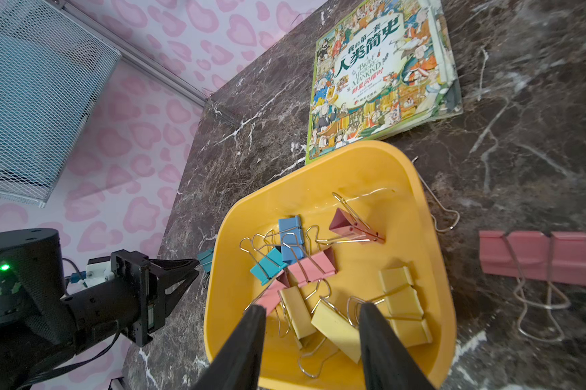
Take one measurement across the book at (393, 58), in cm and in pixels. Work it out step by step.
Actual size ≈ 19.3 cm
Opposite edges: (312, 85), (449, 40)
Size in pixels = √((449 − 312)² + (85 − 40)²) = 144 px
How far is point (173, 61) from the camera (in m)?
0.65
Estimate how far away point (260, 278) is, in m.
0.29
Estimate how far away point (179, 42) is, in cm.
59.0
